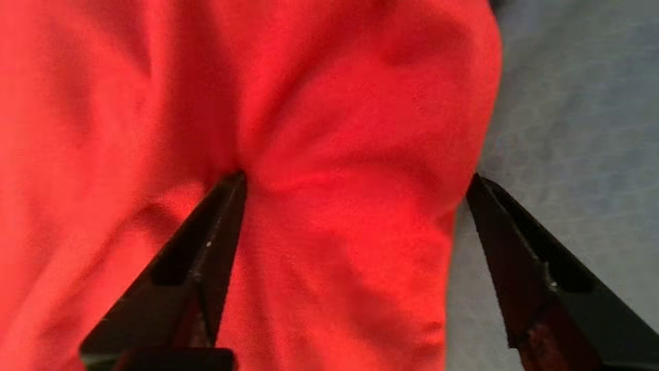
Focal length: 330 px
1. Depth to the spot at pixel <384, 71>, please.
10.2 centimeters
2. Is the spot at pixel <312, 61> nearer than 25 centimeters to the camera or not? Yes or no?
Yes
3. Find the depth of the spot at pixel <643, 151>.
10.7 centimeters
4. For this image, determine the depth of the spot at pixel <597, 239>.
11.9 centimeters
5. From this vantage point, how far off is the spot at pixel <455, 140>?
10.4 centimeters
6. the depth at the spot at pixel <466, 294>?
13.6 centimeters
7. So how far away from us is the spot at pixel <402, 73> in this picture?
10.1 centimeters
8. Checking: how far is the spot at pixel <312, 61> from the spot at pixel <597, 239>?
12.0 centimeters
